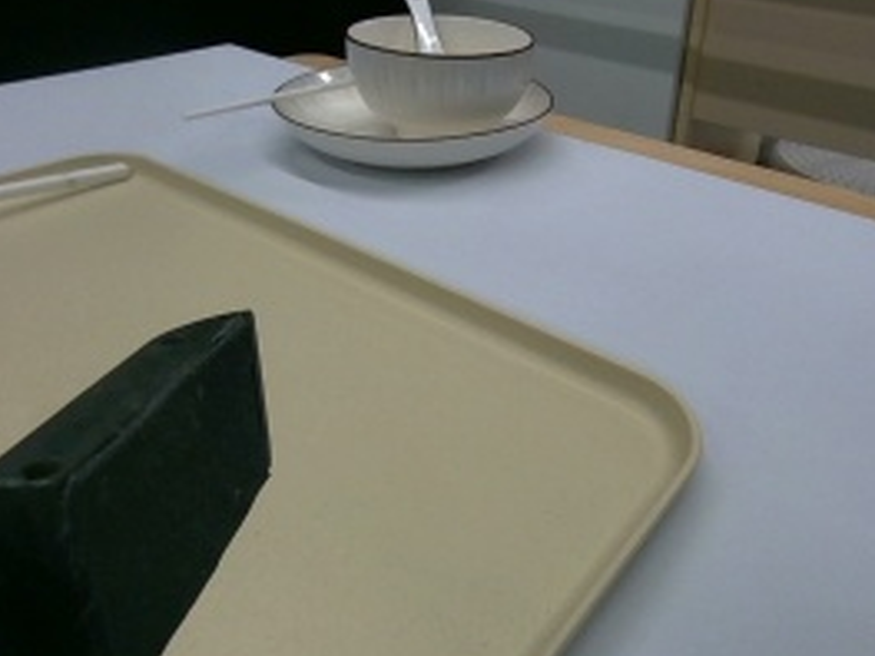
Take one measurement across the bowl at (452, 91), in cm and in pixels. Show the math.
True size: about 10.4 cm
Opposite edges: (351, 70), (530, 77)
Apparent size = sqrt((530 - 351)^2 + (77 - 70)^2) = 179 px
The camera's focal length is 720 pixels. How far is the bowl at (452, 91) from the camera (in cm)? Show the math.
Distance from the camera = focal length * true size / apparent size = 720 * 10.4 / 179 = 41.8 cm
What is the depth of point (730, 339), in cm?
29.7
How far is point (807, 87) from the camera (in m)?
1.335
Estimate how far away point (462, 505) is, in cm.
21.2
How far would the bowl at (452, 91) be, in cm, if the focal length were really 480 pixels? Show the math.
Distance from the camera = focal length * true size / apparent size = 480 * 10.4 / 179 = 27.9 cm
